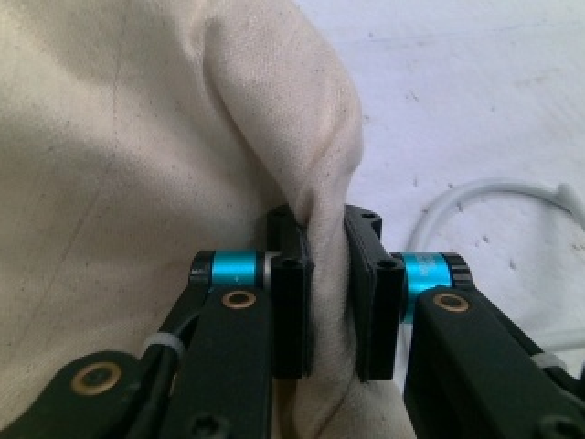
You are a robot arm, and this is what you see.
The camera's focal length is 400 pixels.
Query: What is the depth value of the spot at <551, 26>?
Result: Approximately 0.262 m.
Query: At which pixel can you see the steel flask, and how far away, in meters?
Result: No steel flask visible.
Query: Depth check: which is nearer the camera, the spot at <436, 200> or the beige cloth located at <324, 174>?
Result: The beige cloth located at <324, 174>.
